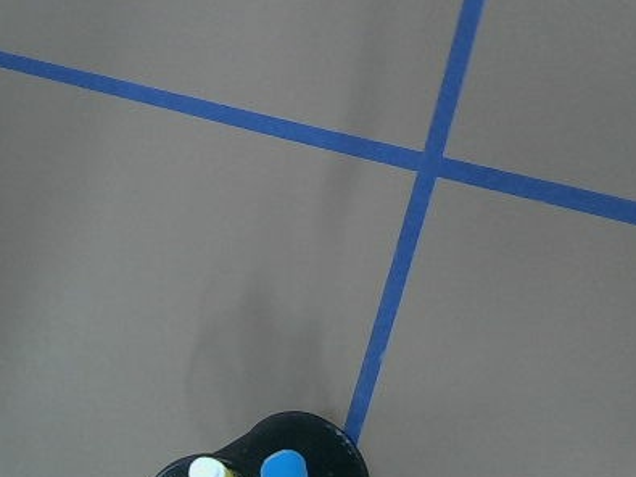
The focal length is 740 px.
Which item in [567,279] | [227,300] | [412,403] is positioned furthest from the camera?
[227,300]

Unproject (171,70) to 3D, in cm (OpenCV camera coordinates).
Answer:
(-8.6, -9.9, 43.8)

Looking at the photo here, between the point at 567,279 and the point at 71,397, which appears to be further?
the point at 71,397

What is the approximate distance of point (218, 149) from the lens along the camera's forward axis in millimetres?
429

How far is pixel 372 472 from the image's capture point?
0.401m

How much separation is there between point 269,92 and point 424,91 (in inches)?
3.37

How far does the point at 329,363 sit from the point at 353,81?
0.151 meters

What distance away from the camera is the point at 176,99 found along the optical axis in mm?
438

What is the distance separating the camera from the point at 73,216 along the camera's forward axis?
0.472 meters

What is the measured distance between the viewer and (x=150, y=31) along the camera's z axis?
1.452ft

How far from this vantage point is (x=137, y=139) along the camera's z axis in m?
0.450

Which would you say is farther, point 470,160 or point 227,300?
point 227,300

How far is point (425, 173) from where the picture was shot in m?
0.384

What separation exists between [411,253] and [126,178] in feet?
0.604

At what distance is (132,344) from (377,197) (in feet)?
0.600

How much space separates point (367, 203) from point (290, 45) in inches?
3.77

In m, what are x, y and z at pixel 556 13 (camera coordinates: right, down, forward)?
(0.108, -0.102, 0.359)

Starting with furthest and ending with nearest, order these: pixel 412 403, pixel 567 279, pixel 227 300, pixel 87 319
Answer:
pixel 87 319 → pixel 227 300 → pixel 412 403 → pixel 567 279

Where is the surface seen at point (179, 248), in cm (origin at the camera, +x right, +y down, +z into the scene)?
(-8.3, 0.6, 44.2)

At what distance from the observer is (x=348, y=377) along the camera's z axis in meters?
0.405

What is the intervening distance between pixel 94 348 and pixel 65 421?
59 millimetres

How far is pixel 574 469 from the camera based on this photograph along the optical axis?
14.31 inches
